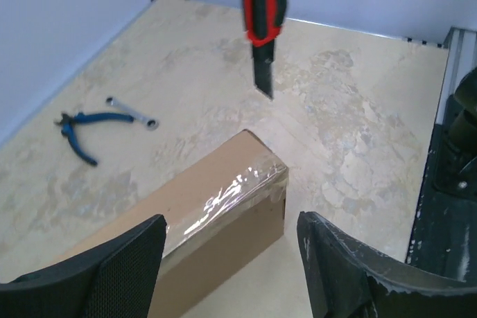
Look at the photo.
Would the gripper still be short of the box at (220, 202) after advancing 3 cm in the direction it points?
Yes.
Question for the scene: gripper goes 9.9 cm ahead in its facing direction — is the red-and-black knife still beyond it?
Yes.
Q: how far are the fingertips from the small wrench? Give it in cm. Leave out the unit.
44.6
